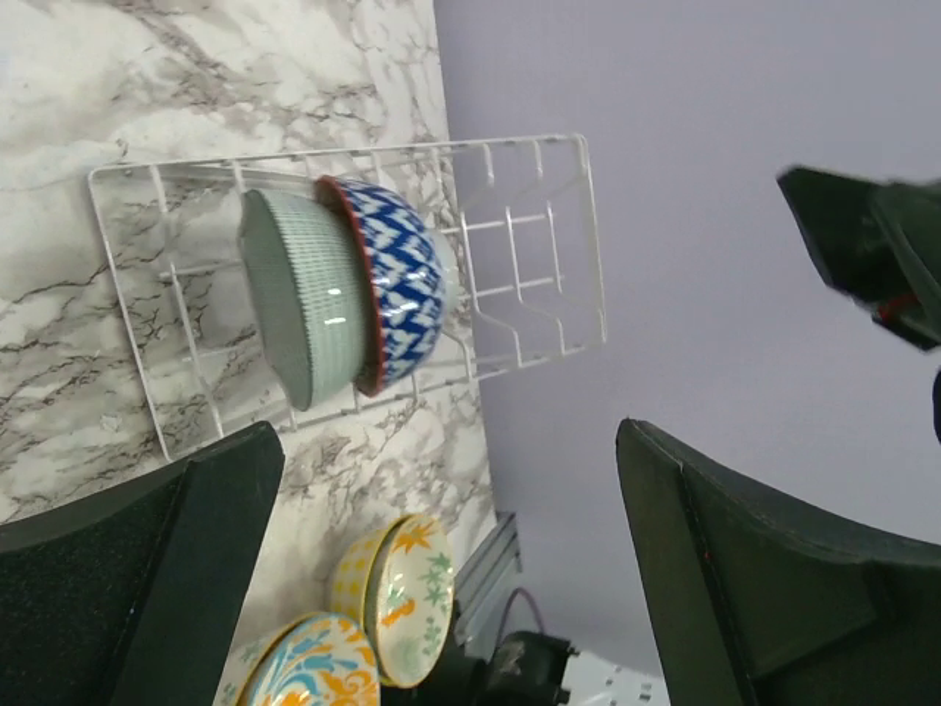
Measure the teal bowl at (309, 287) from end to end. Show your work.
Physical size ≈ 9.4 cm
Endpoints: (287, 193), (333, 393)
Size in the image = √((333 - 287)² + (393 - 193)²) = 205 px
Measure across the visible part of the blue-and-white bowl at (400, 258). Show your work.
Physical size ≈ 9.5 cm
Endpoints: (368, 182), (410, 373)
Size in the image = √((410 - 368)² + (373 - 182)²) = 196 px
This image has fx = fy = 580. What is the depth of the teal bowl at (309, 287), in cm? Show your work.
Distance = focal length · physical size / size in the image = 580 · 9.4 / 205 = 26.6 cm
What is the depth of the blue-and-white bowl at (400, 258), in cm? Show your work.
Distance = focal length · physical size / size in the image = 580 · 9.5 / 196 = 28.1 cm
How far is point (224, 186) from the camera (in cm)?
36.6
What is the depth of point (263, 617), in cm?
37.5
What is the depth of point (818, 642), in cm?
6.4
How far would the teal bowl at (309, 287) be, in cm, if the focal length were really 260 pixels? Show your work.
Distance = focal length · physical size / size in the image = 260 · 9.4 / 205 = 11.9 cm
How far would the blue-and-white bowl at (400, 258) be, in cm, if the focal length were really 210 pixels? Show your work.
Distance = focal length · physical size / size in the image = 210 · 9.5 / 196 = 10.2 cm
